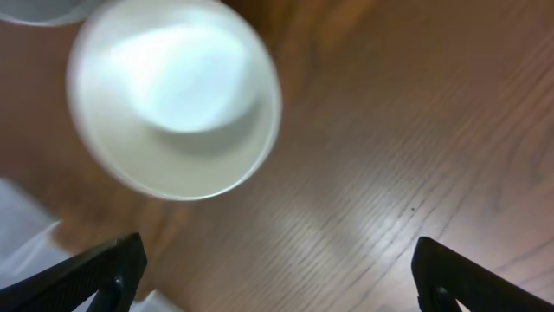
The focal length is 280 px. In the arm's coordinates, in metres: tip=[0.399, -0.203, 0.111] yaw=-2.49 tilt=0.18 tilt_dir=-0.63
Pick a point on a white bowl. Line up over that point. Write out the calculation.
White bowl: pixel (173, 103)
Spot straight below the gripper: (284, 161)
Gap right in the picture: about -0.081 m
Gap up in the picture: about 0.043 m
Picture right, in the arm's axes = (cos(yaw), sin(yaw)) = (cos(-2.49), sin(-2.49)) = (-0.795, -0.606)
Picture up, in the arm's axes = (-sin(yaw), cos(yaw)) = (0.606, -0.795)
Move = gap right * picture right + gap up * picture up = -0.081 * (-0.795, -0.606) + 0.043 * (0.606, -0.795) = (0.090, 0.015) m
New position = tip + move = (0.399, -0.203) + (0.090, 0.015) = (0.489, -0.188) m
Distance to move = sqrt(0.090^2 + 0.015^2) = 0.091 m
Lined up before the move (within 0.02 m)? 0.091 >= 0.02, so no
